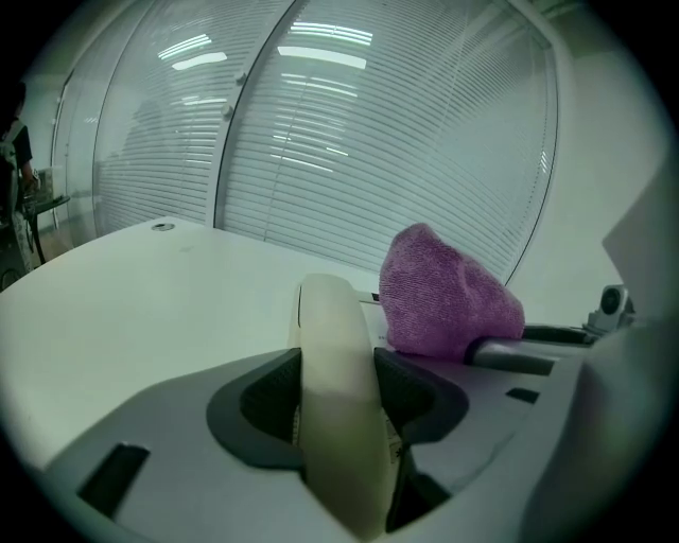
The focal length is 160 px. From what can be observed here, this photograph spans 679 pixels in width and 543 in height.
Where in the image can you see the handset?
(330, 317)

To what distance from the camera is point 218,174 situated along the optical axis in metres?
0.33

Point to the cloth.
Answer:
[446,298]

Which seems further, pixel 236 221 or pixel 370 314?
pixel 236 221

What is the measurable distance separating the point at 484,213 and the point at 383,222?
0.36 m

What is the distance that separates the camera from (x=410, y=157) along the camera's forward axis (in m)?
0.35

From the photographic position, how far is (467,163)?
0.34 meters

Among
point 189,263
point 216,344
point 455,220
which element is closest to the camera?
point 216,344

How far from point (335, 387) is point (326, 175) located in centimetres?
43.7

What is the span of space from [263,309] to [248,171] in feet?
1.28

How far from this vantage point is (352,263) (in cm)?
48.6

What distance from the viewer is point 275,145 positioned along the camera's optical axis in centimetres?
34.1

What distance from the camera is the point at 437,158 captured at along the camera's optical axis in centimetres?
34.8

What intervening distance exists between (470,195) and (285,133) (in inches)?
22.00

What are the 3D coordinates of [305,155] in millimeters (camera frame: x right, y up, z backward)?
(-87, 300, -356)

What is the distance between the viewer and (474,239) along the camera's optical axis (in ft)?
1.45

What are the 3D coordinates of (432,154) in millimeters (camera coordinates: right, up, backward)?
(256, 321, -344)

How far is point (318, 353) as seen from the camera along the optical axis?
88 millimetres

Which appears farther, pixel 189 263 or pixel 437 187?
pixel 437 187
